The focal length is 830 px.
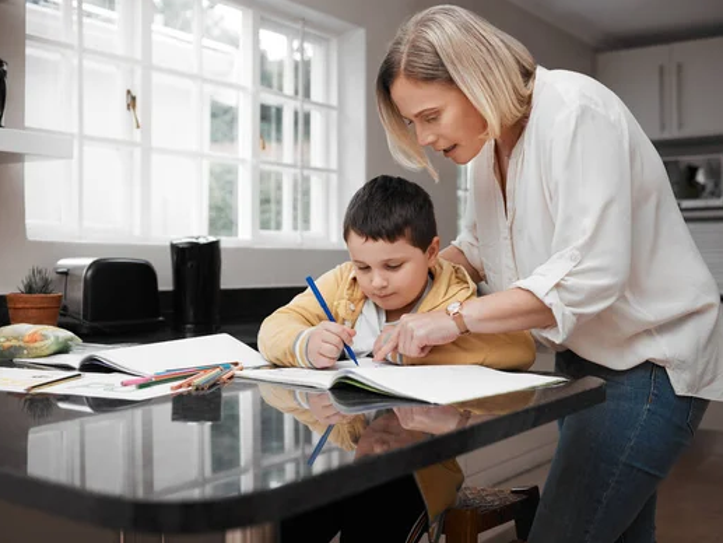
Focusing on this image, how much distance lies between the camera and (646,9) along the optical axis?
470 centimetres

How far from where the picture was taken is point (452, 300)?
1535 mm

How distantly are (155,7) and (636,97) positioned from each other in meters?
3.37

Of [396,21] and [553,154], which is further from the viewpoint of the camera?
[396,21]

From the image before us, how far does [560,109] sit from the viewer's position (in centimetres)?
124

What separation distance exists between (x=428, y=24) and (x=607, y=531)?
0.84 m

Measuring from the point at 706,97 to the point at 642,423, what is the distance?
4.21 metres

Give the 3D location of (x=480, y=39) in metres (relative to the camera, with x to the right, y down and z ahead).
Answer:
(0.18, -0.35, 1.26)

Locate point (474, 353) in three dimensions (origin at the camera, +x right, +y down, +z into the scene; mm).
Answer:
(185, 134, 1358)

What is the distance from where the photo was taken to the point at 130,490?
587mm

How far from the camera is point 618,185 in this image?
120cm

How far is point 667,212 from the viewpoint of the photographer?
132 centimetres

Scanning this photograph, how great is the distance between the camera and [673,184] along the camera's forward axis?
512 cm

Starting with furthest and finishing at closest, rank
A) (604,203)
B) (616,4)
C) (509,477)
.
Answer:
(616,4), (509,477), (604,203)

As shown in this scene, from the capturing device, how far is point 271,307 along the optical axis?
120 inches

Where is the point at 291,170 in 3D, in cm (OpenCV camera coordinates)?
(-28, -41, 339)

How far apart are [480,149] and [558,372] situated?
392 millimetres

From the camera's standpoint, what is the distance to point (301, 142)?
341cm

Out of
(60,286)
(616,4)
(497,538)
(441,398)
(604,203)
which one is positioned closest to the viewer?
(441,398)

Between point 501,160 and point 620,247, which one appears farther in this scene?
point 501,160

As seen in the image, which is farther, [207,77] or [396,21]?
[396,21]

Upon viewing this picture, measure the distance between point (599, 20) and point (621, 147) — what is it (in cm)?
406

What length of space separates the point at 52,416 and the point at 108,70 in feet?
6.69
